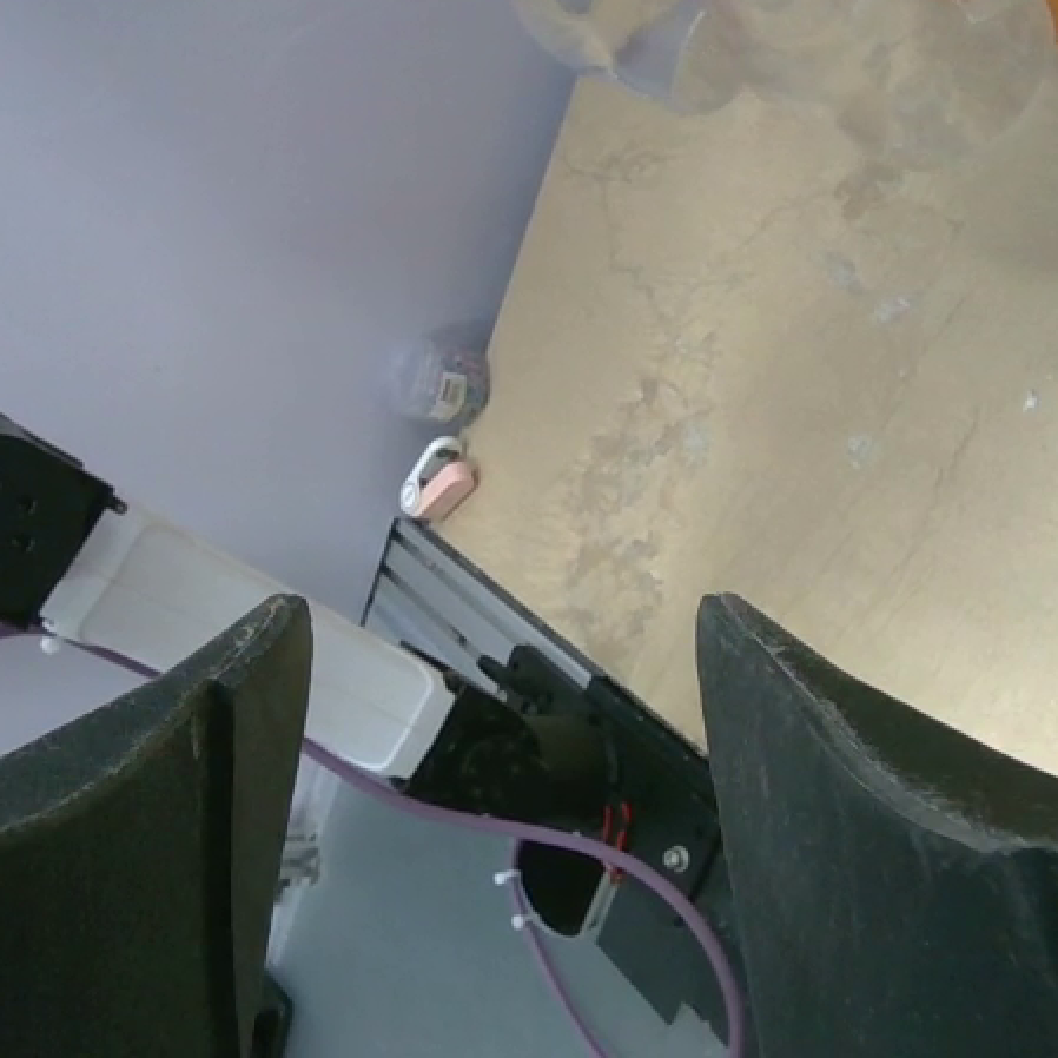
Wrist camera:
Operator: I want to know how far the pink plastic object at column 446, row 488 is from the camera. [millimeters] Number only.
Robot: 750
